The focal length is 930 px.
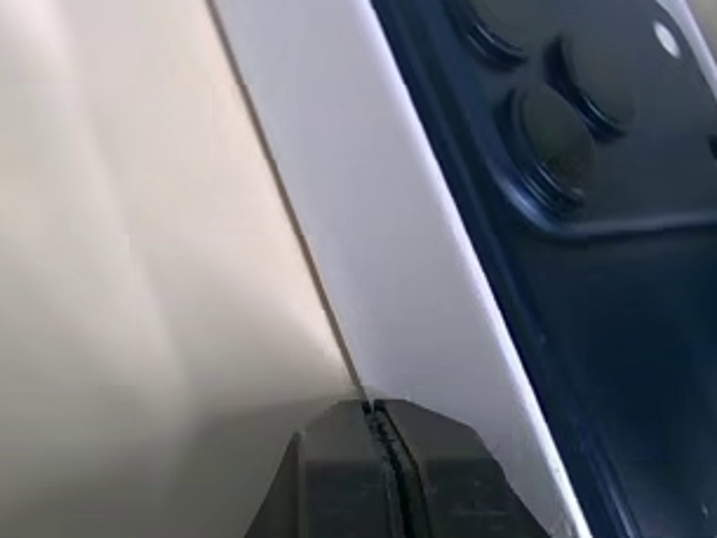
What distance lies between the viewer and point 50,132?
0.095 meters

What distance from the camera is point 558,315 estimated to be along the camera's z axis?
10.4 cm

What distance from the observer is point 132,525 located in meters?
0.083

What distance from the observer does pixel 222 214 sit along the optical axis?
105 millimetres

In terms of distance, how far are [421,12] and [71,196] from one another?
0.045 m

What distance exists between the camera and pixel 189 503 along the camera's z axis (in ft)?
0.288

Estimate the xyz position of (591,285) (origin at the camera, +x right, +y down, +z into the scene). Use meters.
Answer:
(0.027, 0.002, 0.110)

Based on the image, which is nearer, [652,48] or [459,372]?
[459,372]

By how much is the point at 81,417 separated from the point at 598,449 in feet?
0.173

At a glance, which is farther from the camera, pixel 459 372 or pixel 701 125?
pixel 701 125

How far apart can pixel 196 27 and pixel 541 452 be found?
0.066m

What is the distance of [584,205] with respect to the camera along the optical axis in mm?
116

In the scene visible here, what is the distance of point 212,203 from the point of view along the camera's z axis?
10.5cm

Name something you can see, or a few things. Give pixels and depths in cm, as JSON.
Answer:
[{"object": "phone", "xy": [711, 372], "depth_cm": 12.1}, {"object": "white box", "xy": [334, 170], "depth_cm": 10.7}]

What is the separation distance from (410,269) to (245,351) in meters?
0.020

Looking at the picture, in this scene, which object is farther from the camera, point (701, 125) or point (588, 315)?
point (701, 125)

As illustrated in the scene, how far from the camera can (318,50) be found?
0.107 meters

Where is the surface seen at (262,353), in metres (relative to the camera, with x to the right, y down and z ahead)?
(-0.010, 0.009, 0.100)
